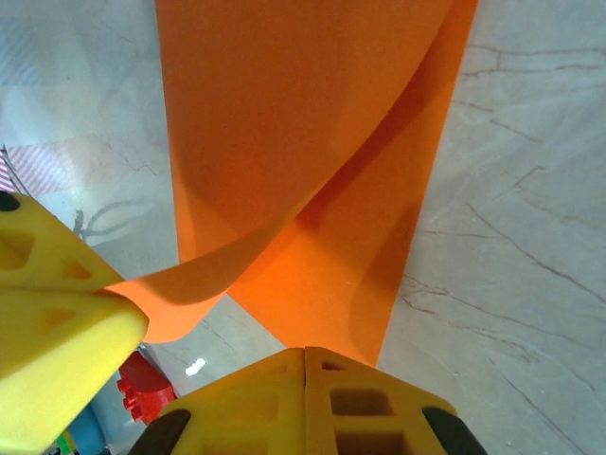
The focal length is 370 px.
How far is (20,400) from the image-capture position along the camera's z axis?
6.9cm

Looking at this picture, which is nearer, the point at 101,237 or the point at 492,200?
the point at 492,200

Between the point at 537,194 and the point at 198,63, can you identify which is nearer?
the point at 537,194

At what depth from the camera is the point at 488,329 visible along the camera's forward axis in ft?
0.226

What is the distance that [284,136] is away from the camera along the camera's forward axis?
0.091 m

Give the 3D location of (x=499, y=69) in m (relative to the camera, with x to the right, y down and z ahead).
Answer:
(0.030, -0.024, 0.055)

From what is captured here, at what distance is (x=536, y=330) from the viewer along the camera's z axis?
6.2 cm

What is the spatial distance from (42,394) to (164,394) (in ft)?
0.641

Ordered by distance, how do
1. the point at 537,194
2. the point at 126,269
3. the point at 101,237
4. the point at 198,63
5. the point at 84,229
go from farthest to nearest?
the point at 84,229 → the point at 101,237 → the point at 126,269 → the point at 198,63 → the point at 537,194

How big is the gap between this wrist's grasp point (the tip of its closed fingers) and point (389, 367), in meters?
0.021

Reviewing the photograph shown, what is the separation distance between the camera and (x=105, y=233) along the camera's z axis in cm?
25.0

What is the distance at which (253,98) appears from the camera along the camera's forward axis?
0.313 ft

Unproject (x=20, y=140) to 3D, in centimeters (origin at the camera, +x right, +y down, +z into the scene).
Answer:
(-29.7, -9.4, 39.3)

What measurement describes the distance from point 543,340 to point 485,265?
0.015 m

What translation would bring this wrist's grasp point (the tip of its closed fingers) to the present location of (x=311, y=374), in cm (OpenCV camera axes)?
(0.1, -0.5, -1.7)

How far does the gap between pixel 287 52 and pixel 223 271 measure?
5.8 centimetres

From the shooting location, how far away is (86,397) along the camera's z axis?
83 millimetres

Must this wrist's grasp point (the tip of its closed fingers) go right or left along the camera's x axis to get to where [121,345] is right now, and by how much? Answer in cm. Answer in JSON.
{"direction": "left", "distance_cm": 4.1}

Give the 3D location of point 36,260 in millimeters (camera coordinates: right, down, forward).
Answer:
(-55, 7, 78)

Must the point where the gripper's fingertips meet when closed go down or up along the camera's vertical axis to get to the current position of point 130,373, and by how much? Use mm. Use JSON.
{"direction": "down", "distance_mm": 69}

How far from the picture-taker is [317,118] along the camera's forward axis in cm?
8.2

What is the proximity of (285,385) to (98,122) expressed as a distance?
17.9 cm

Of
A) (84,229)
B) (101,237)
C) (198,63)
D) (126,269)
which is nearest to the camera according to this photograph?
(198,63)

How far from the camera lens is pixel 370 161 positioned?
0.076 meters

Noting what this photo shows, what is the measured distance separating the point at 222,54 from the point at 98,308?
0.231 feet

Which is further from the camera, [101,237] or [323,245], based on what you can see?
[101,237]

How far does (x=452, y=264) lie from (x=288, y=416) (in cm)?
4.0
